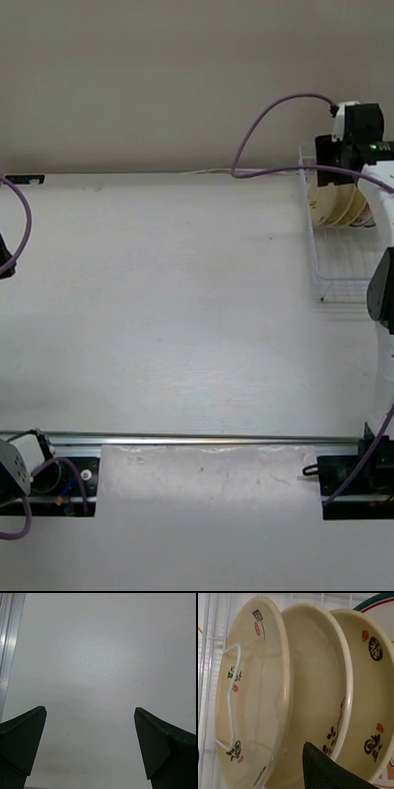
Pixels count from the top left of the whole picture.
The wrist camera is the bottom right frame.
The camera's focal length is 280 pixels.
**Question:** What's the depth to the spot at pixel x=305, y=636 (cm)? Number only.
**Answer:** 21.7

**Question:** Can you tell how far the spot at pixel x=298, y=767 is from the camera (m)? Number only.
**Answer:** 0.204

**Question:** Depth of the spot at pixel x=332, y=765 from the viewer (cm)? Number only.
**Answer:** 10.7

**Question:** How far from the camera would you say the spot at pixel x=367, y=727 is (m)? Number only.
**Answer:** 0.206

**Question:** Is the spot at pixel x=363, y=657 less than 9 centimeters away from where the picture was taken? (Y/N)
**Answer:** N

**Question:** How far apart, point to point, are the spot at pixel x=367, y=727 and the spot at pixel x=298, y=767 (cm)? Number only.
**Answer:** 5.7

